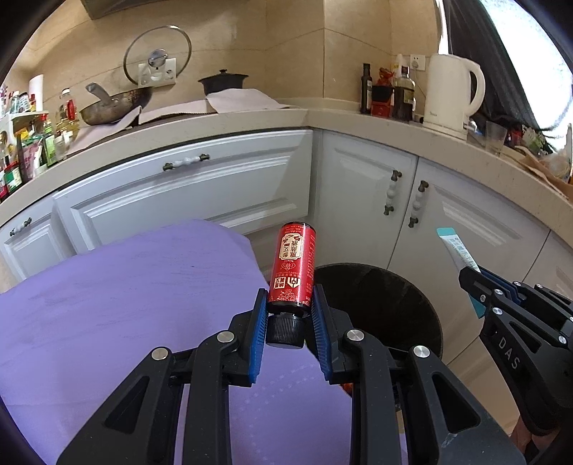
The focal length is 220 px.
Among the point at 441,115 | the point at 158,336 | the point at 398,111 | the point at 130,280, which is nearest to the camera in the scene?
the point at 158,336

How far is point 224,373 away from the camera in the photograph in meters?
0.063

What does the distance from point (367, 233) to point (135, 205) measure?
0.641 m

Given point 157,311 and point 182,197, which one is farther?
point 182,197

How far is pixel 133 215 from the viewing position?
0.455 m

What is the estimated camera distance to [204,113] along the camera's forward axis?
1.657 feet

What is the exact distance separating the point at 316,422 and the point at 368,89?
99.8cm

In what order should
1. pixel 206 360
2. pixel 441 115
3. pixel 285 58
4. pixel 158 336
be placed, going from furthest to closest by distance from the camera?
pixel 285 58 > pixel 441 115 > pixel 158 336 > pixel 206 360

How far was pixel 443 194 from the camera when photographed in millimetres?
376

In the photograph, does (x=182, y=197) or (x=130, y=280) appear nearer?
(x=130, y=280)

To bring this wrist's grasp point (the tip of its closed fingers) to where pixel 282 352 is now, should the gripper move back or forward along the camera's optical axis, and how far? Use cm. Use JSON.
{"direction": "forward", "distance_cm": 4.6}

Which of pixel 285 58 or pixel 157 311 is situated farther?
pixel 285 58

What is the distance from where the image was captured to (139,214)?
0.464 m

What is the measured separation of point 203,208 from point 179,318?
419 mm

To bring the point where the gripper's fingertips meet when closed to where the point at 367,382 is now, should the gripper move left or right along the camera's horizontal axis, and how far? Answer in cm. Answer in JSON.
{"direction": "right", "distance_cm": 2.3}

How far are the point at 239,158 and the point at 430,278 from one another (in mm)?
587

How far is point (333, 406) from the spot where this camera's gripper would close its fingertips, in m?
0.102

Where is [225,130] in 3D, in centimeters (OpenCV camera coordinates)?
(-16.9, -29.2, 51.4)

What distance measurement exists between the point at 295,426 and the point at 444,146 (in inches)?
18.65

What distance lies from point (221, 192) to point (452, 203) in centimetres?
57.2

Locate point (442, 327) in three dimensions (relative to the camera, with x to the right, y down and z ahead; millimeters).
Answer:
(408, 232, 446)

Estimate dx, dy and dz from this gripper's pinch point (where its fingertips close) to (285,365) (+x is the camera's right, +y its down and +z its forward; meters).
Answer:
(-0.003, 0.072, 0.035)

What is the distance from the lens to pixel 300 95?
0.795 m

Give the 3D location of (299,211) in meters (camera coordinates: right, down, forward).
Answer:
(0.037, -0.100, 0.773)

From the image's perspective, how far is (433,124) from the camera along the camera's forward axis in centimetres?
45.7

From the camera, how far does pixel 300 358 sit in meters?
0.171

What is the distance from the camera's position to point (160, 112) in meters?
0.458
